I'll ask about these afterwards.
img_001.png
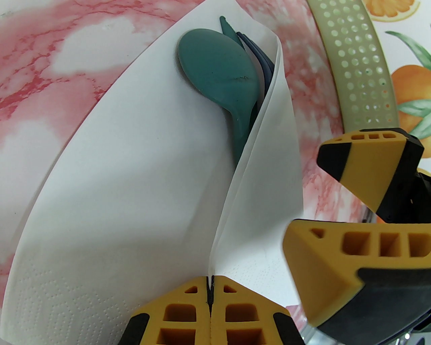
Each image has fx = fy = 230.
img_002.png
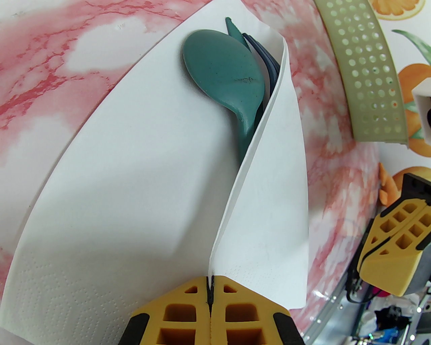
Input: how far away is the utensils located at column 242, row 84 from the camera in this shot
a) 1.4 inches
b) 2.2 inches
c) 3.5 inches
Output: c
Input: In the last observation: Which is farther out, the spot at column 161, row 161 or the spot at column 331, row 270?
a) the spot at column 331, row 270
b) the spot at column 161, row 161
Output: a
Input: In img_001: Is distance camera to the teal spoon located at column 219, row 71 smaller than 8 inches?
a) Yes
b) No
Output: a
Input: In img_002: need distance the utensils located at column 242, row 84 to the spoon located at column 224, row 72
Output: 0.4 inches
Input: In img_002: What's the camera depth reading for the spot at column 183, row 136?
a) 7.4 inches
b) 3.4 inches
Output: b
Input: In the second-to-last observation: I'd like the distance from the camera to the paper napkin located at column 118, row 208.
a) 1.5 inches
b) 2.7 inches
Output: b
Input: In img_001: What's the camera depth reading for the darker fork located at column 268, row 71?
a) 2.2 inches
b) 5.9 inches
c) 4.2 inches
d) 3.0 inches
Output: c
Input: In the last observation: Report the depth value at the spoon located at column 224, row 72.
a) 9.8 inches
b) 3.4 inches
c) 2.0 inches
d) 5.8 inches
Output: b
